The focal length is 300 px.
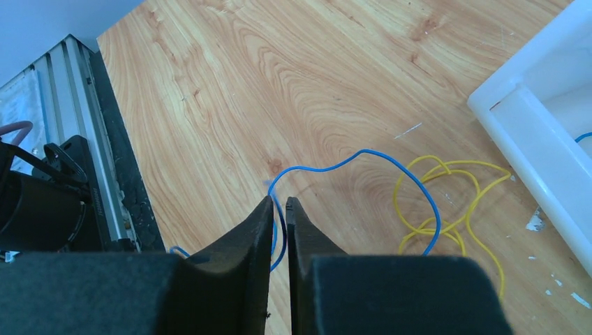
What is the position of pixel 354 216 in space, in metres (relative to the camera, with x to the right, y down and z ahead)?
(0.042, 0.035, 0.209)

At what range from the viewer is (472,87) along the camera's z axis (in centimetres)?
21.6

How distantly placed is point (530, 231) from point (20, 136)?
0.447 metres

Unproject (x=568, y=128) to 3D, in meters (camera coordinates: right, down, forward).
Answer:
(0.169, -0.023, 0.183)

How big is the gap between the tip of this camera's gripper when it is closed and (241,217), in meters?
0.097

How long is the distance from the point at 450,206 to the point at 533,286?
5.8 centimetres

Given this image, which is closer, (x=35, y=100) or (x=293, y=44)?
(x=293, y=44)

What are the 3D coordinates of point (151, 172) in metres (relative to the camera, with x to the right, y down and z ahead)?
(-0.137, 0.006, 0.288)

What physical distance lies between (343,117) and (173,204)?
0.539 ft

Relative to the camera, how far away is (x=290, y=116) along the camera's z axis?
259mm

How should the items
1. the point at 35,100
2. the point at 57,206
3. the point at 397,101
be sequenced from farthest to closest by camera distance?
the point at 35,100
the point at 57,206
the point at 397,101

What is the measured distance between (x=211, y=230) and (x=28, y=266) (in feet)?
0.707

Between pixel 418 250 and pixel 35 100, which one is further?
pixel 35 100

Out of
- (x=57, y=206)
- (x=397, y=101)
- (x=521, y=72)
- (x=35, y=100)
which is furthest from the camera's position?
(x=35, y=100)

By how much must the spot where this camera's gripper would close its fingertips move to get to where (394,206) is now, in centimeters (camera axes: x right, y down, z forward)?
(7.4, 0.8, 5.3)

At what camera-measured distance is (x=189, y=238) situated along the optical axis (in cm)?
24.6

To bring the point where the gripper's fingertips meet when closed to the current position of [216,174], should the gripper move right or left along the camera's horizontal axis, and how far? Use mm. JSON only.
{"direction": "left", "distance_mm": 60}

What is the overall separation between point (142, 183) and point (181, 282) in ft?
1.001

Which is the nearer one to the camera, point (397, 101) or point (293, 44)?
point (397, 101)

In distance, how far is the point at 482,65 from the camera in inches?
8.63

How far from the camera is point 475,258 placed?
176 mm

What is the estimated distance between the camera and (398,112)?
227mm

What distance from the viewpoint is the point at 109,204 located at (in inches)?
11.55

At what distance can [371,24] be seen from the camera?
0.268 metres

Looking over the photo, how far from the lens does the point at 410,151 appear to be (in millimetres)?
213

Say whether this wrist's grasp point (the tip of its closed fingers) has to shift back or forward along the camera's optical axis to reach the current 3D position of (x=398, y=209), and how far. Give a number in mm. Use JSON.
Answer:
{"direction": "forward", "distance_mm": 52}

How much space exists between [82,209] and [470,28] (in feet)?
1.204
